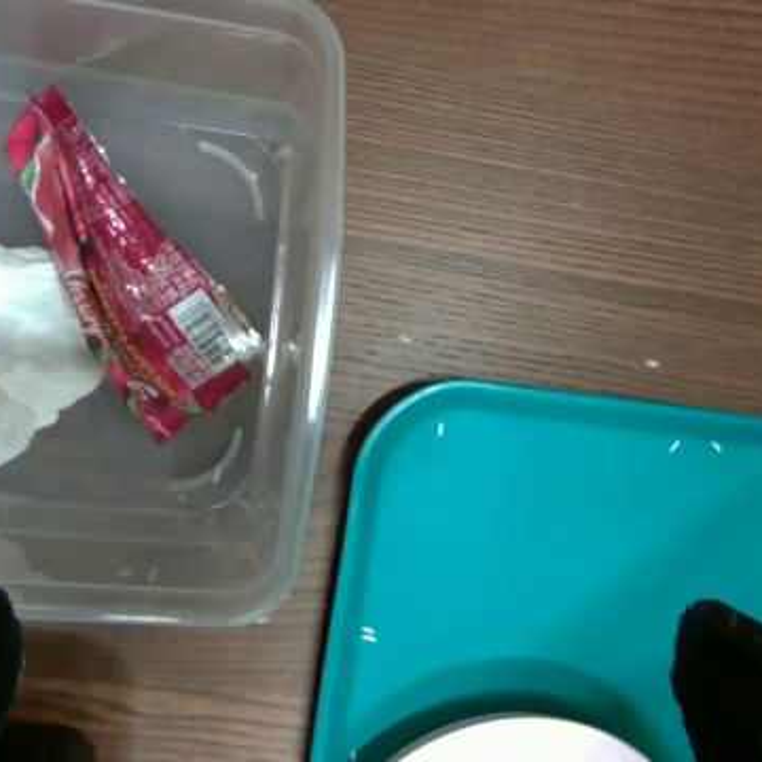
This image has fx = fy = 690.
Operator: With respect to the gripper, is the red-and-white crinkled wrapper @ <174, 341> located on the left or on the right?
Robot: For the red-and-white crinkled wrapper @ <174, 341>, it's left.
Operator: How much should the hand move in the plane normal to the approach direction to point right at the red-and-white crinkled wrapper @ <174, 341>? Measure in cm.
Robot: It's 7.1 centimetres left and 3.6 centimetres down in the gripper's frame.
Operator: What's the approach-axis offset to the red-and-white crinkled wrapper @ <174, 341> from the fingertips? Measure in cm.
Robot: 18.7 centimetres forward.
